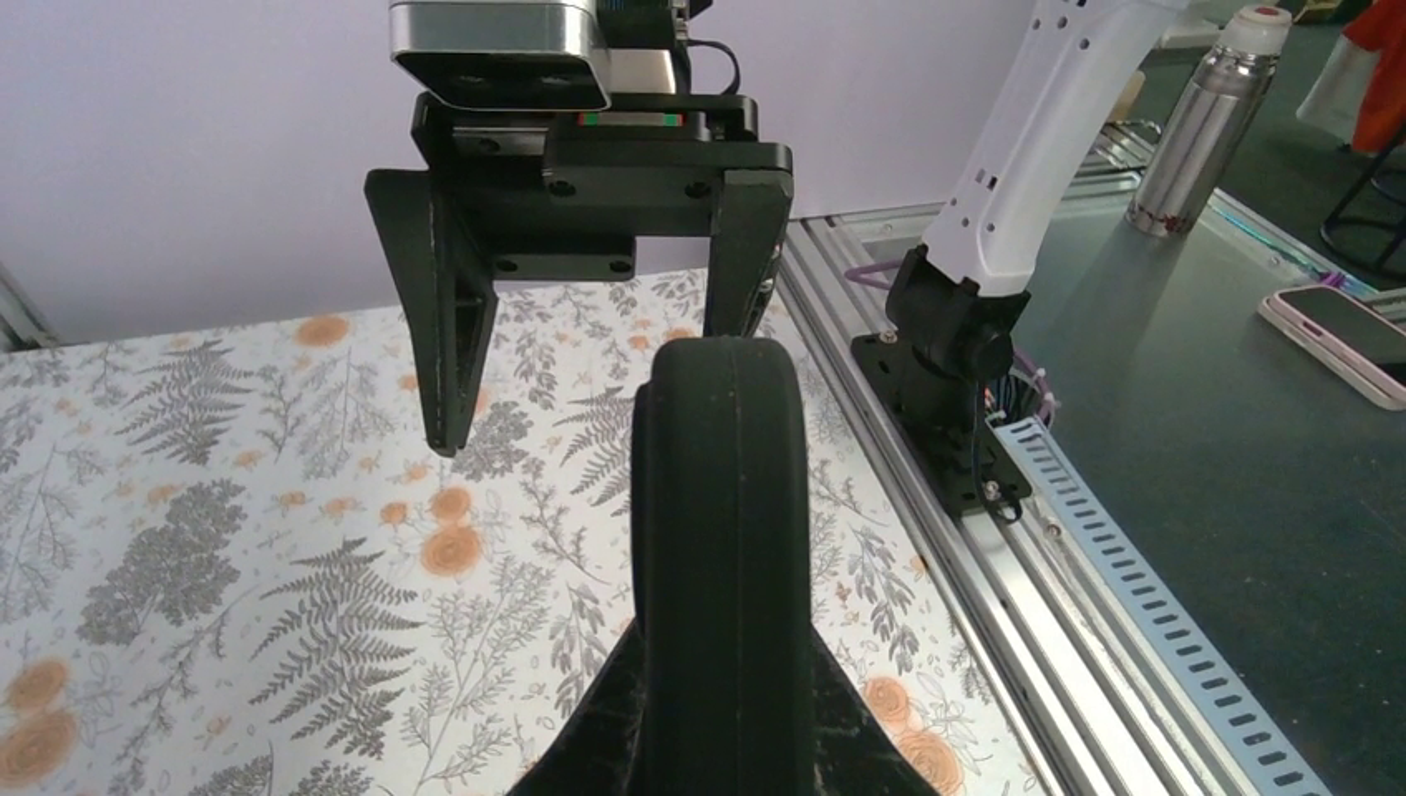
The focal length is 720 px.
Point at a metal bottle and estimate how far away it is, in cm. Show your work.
Location: (1197, 141)
Opposite edges: (1177, 101), (1242, 137)
Span in the image = sqrt((1242 - 1177)^2 + (137 - 101)^2) = 74 px
Real span: about 7.3 cm
Depth = focal length * real span / span in the image = 720 * 7.3 / 74 = 71.0 cm
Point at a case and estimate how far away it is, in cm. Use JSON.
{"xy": [722, 531], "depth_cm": 6.2}
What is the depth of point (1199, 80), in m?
0.715
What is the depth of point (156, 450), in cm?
54.9
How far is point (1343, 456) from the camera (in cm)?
57.1
